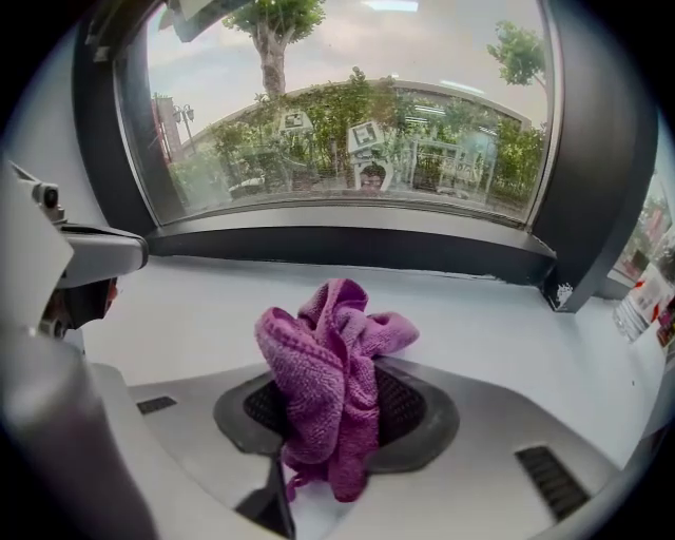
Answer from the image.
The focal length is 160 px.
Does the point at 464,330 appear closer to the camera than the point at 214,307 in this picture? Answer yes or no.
yes

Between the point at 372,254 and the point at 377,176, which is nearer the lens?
the point at 372,254

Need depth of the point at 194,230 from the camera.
about 0.198 m

